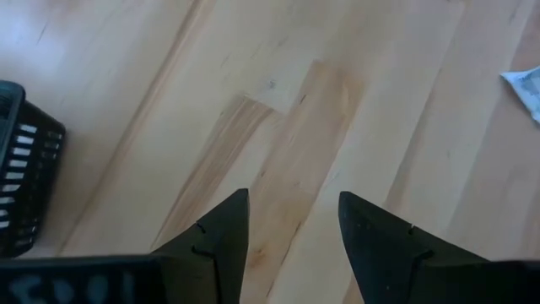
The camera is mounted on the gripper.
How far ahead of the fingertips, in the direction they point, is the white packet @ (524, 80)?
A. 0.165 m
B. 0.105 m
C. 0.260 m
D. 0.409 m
B
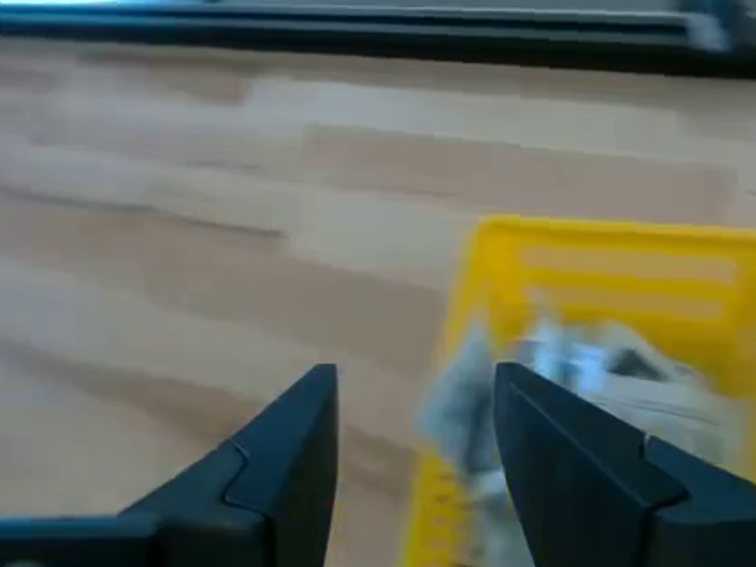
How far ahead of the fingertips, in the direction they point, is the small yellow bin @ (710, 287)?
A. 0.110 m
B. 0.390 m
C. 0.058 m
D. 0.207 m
A
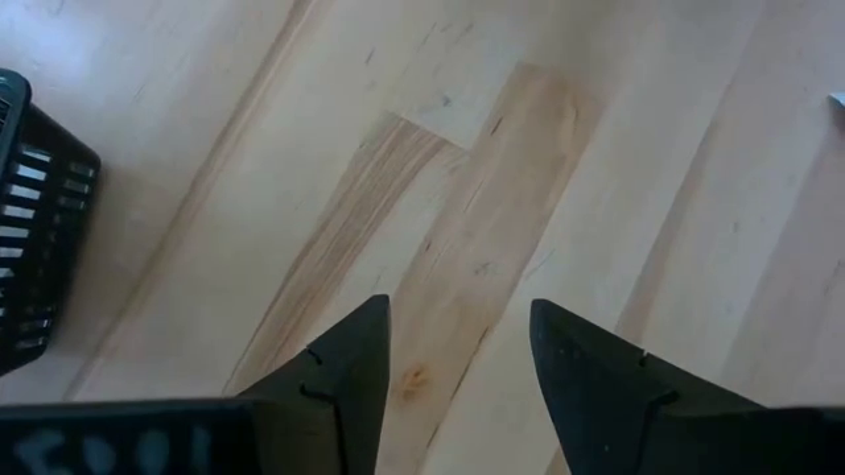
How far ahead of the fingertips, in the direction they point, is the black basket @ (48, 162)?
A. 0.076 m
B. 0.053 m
B
